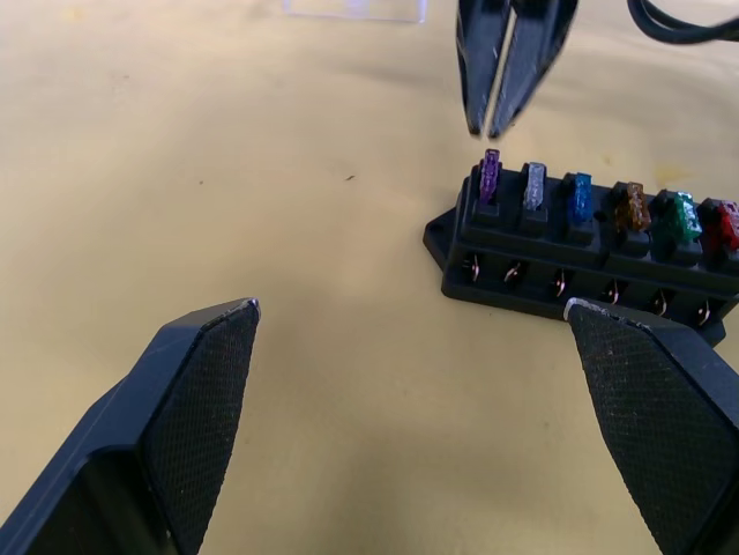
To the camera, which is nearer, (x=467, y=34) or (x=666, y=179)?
(x=467, y=34)

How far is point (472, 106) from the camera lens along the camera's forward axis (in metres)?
0.135

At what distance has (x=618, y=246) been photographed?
0.458 feet

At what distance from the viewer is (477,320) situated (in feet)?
0.508

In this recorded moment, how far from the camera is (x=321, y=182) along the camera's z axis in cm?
18.8

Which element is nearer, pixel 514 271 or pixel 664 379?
pixel 664 379

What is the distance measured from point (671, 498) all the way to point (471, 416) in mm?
64

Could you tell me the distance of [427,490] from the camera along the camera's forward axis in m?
0.115

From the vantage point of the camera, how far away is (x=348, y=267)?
0.535ft

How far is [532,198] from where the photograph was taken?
14.1 centimetres

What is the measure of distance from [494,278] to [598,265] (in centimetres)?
3.2

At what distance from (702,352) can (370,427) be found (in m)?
0.080

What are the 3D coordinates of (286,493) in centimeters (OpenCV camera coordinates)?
(-2.0, 5.2, 11.0)

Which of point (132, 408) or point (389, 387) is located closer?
point (132, 408)

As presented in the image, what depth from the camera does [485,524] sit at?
0.361 ft

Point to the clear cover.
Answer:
[352, 10]

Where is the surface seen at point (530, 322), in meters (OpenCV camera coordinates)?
(0.056, 0.015, 0.157)

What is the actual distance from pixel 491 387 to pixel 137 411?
10.4 centimetres
